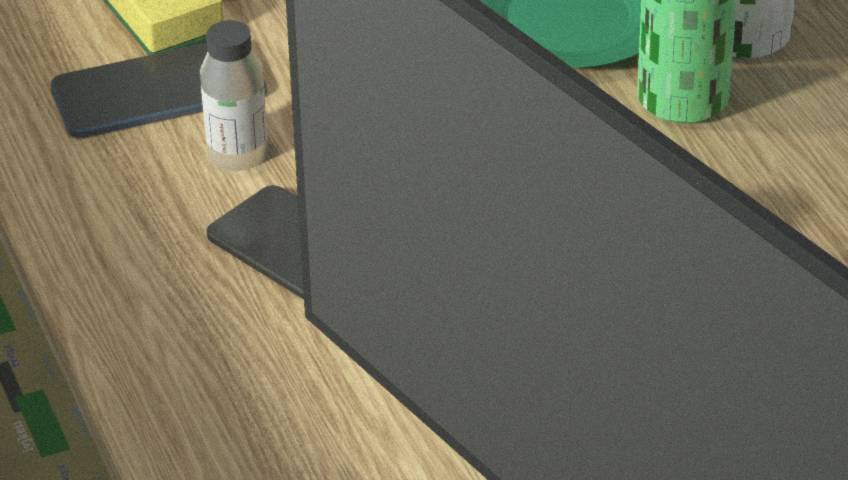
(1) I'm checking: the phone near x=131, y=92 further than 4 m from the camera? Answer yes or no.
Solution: No
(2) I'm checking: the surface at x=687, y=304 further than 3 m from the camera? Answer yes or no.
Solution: No
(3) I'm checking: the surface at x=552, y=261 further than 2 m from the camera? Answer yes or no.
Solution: No
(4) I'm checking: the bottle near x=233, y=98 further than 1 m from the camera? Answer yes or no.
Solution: Yes
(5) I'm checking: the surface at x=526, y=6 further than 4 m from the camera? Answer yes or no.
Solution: No
